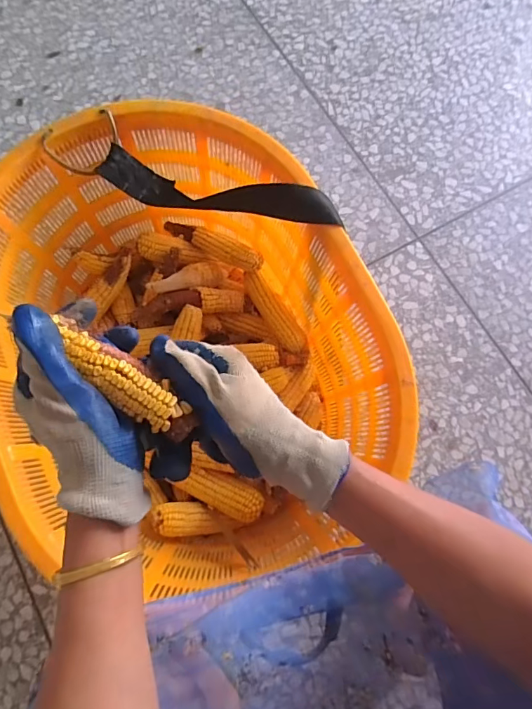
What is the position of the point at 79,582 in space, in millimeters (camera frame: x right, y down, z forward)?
(-113, 139, 270)

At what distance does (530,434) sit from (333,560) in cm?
55.9

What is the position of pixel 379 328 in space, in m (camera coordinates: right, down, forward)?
(0.134, -0.031, 0.528)

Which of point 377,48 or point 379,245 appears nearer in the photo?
point 379,245

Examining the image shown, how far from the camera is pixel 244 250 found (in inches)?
29.84

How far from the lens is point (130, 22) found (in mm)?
1046

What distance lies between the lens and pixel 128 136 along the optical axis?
24.81 inches

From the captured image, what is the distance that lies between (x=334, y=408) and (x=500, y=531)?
0.429m

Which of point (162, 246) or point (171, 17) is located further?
point (171, 17)

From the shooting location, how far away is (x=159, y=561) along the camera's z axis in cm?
55.9

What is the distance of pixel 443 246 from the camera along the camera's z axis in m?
0.919

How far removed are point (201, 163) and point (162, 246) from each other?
14.5 cm

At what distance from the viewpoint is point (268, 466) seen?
0.304 meters

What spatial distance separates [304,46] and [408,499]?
3.644 ft

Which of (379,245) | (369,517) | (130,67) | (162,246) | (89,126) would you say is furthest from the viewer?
(130,67)

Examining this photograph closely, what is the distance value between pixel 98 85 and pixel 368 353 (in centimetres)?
90.6

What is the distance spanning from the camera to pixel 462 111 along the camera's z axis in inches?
39.68

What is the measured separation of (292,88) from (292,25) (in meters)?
0.193

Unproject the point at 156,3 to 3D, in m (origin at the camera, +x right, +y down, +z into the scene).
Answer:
(-0.267, -0.856, 1.066)

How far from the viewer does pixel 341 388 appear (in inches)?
26.91

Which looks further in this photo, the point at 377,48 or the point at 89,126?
the point at 377,48

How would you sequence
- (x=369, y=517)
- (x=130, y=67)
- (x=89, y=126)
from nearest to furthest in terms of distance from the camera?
(x=369, y=517)
(x=89, y=126)
(x=130, y=67)

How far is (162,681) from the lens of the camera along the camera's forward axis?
1.113 feet
